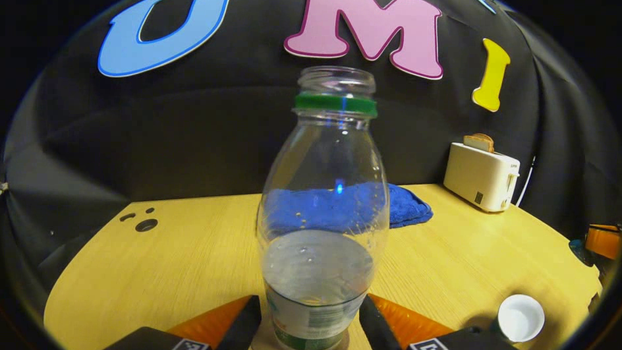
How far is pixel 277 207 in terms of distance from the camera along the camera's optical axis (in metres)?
0.085

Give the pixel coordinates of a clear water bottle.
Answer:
[321,226]

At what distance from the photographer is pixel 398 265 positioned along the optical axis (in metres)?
0.248

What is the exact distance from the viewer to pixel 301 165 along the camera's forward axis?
3.22 inches

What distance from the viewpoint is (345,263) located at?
3.21 inches

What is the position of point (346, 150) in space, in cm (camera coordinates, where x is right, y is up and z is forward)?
(1.4, 1.1, 8.1)

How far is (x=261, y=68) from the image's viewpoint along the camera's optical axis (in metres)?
0.333

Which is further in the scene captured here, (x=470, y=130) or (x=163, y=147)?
(x=470, y=130)

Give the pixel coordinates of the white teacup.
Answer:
(520, 318)

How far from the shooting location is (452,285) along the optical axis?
199mm

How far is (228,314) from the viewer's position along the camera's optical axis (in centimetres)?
9.8

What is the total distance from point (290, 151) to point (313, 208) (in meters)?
0.028

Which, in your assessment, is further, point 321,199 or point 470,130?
point 470,130

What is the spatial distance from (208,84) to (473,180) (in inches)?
24.76

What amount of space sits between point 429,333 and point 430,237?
0.924 ft

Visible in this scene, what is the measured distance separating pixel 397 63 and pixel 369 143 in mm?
389

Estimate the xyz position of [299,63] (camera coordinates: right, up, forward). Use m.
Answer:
(-0.022, 0.232, 0.338)

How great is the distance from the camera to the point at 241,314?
0.102m

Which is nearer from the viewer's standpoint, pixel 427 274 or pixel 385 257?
pixel 427 274
